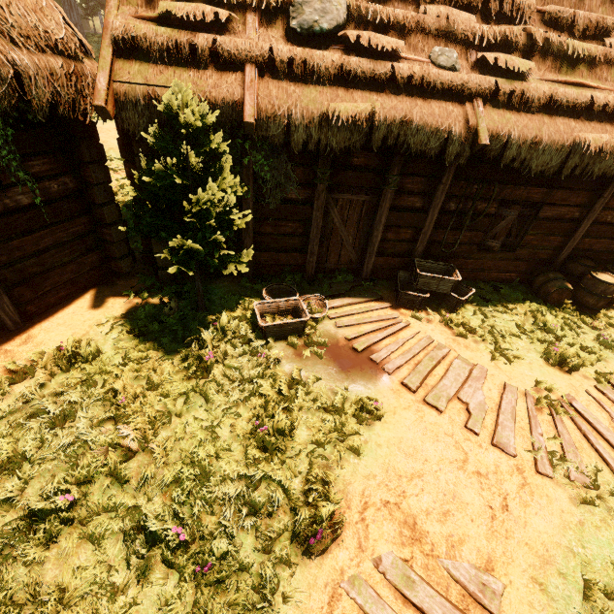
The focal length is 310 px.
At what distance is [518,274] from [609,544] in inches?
243

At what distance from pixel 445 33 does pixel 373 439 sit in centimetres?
713

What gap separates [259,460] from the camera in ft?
13.4

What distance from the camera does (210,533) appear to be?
139 inches

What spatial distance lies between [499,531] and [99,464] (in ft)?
16.5

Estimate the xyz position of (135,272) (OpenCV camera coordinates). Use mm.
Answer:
(-3837, -781, 6941)

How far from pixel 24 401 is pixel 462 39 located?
30.4ft

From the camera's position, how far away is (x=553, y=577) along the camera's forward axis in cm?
363

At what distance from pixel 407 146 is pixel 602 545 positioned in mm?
6590

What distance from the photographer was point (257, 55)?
4849 millimetres

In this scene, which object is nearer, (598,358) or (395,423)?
(395,423)

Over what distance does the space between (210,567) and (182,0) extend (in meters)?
7.88

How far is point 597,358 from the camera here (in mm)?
6342

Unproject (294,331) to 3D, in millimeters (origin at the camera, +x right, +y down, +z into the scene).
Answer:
(-233, 457, 5848)

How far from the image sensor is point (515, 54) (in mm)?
5902

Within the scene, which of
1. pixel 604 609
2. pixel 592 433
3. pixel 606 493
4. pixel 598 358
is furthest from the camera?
pixel 598 358

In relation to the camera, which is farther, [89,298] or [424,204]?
[424,204]

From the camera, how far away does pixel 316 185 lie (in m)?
6.11

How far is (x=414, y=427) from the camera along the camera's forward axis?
4.70m

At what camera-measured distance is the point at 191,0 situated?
4.94m

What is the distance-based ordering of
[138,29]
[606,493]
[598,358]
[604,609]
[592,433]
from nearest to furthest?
1. [604,609]
2. [606,493]
3. [138,29]
4. [592,433]
5. [598,358]

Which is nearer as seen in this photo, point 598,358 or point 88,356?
point 88,356

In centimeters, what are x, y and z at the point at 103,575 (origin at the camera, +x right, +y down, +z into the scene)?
(-215, 284, 328)
